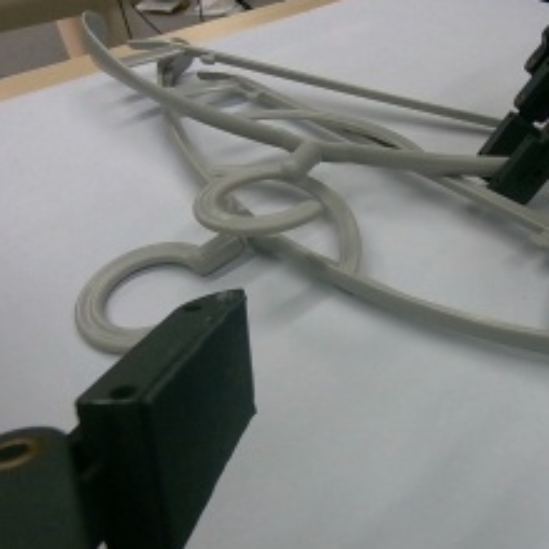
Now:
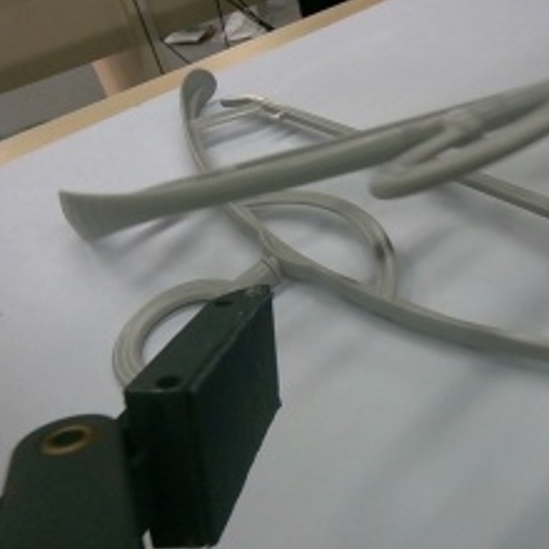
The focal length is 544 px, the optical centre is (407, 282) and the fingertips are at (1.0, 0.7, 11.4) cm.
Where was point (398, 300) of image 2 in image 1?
[364, 278]
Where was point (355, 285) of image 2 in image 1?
[322, 260]
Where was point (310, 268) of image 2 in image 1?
[278, 240]
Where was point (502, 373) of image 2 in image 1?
[466, 353]
